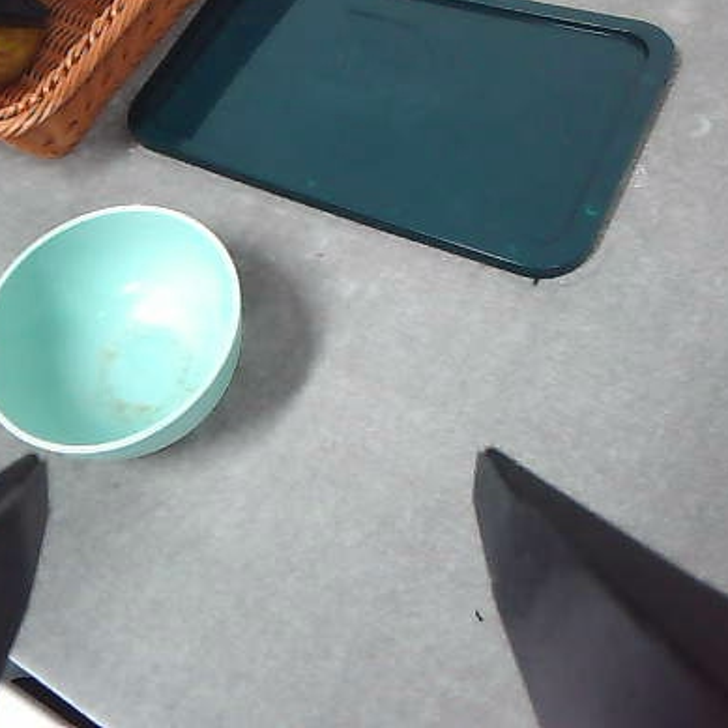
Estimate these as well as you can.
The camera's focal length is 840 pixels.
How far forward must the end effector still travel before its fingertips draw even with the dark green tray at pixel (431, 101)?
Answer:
About 34.9 centimeters.
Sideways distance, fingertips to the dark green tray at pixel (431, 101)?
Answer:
9.1 centimeters to the right to line up with the dark green tray at pixel (431, 101).
